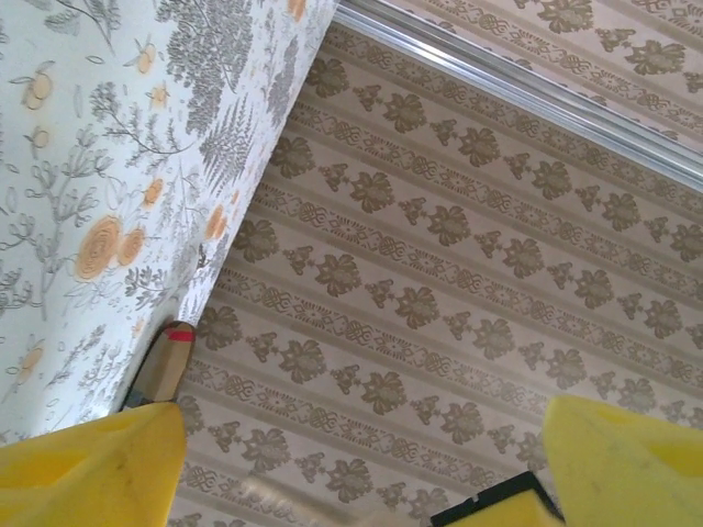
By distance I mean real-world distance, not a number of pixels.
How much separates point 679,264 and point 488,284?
0.349m

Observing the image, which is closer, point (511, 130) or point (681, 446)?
point (681, 446)

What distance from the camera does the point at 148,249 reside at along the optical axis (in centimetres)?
31.1

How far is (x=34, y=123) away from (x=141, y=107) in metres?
0.073

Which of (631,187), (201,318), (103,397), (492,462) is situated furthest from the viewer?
(631,187)

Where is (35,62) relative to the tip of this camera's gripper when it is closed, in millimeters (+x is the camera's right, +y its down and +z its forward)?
(-112, -104, 53)

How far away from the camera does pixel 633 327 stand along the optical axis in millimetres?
716

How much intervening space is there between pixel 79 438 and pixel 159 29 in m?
0.205

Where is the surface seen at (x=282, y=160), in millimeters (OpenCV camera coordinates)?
(-112, -159, 660)

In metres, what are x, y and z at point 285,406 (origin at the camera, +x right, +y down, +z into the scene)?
(-0.105, 0.213, 0.638)

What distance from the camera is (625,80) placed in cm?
62.0

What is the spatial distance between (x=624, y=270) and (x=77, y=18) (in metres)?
0.799

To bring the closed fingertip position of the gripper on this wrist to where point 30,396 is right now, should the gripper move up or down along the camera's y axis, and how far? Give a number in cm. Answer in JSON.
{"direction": "down", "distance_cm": 3.8}

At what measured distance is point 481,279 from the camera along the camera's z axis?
688 mm

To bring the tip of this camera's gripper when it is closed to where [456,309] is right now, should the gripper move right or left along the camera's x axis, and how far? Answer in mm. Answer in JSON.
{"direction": "right", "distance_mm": 159}

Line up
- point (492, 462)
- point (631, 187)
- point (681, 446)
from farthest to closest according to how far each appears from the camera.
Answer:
point (631, 187) → point (492, 462) → point (681, 446)

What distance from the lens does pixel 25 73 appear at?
14.4 cm

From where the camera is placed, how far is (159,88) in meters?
0.233

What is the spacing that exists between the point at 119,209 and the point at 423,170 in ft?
1.704

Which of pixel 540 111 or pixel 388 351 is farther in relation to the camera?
pixel 540 111

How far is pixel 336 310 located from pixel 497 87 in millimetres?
447

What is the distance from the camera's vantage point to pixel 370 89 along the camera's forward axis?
0.684 metres

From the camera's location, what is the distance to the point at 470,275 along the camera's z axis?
687 millimetres

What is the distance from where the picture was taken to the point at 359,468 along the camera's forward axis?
25.49 inches

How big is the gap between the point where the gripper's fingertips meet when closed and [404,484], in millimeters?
644

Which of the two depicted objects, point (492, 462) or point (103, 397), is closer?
point (103, 397)

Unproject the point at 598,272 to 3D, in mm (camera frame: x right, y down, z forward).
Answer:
(407, 14, 713)
